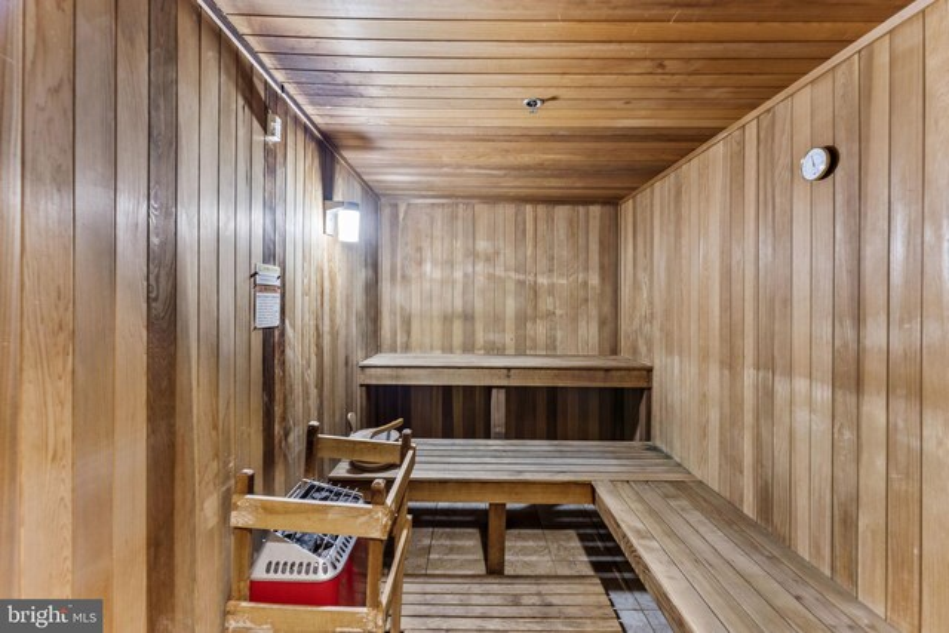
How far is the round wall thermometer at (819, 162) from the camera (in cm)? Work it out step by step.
Endpoints: (817, 146), (817, 181)
Real size ≈ 12.3 cm
Size in pixels = 181 - 146 = 35 px
Focal length ≈ 450 px
Depth = focal length * real size / size in pixels = 450 * 12.3 / 35 = 158.1 cm
